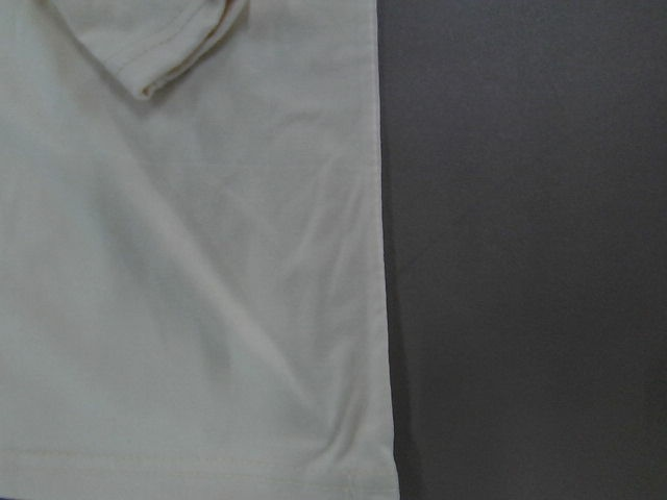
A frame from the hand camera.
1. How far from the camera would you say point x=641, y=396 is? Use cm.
17.3 cm
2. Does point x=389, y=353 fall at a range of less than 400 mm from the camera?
yes
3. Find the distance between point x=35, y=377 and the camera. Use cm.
19.9 cm
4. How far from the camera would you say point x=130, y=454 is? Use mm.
194 mm
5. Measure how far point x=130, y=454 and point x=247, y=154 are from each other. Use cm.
13.0 cm
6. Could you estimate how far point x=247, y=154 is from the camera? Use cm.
19.0 cm
